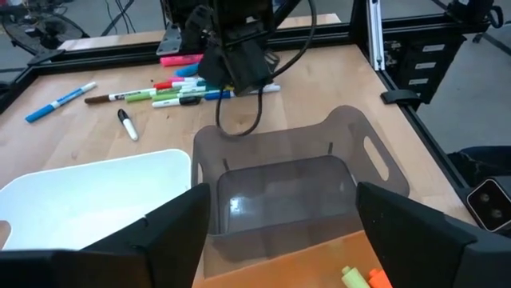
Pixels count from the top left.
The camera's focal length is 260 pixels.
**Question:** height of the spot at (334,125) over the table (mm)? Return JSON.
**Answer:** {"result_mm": 56}

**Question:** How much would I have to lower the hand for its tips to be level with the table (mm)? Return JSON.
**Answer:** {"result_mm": 189}

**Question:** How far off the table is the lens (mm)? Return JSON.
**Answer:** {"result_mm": 284}

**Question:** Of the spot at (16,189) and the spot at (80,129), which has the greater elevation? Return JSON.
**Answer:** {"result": "spot at (16,189)"}

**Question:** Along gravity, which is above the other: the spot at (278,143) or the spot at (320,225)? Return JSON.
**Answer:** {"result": "spot at (320,225)"}

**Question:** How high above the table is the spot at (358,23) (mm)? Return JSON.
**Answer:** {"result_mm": 43}

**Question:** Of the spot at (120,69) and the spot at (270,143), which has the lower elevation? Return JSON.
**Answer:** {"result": "spot at (120,69)"}

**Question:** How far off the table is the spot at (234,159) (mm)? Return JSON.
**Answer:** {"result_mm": 22}

